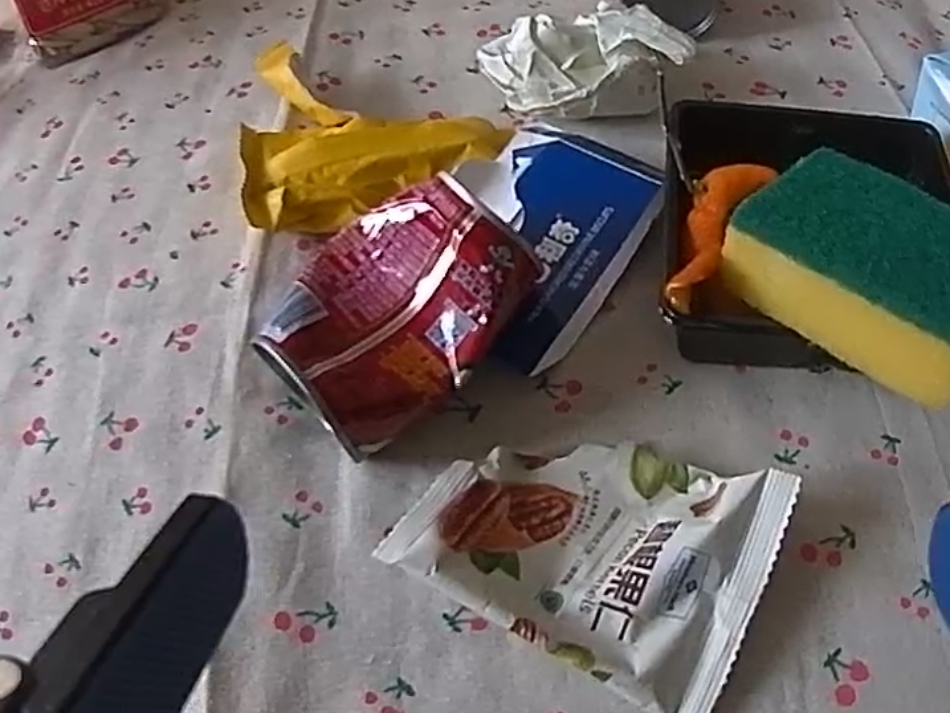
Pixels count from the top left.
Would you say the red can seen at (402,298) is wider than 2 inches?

Yes.

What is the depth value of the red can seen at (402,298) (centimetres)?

I'd say 24.7 centimetres.

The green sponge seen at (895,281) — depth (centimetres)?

That's 21.7 centimetres.

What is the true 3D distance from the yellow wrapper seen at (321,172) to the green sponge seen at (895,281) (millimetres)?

I'd say 219 millimetres.

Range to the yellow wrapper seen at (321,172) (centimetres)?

I'd estimate 31.3 centimetres.

